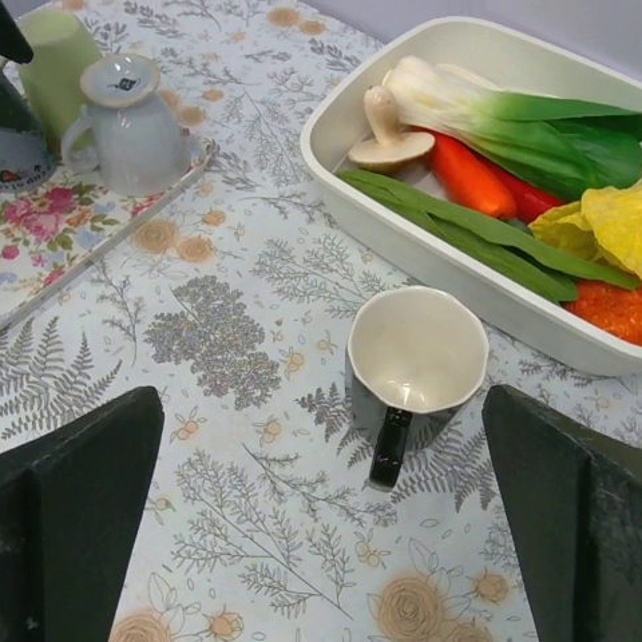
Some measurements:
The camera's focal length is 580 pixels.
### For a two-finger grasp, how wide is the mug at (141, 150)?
approx. 0.106 m

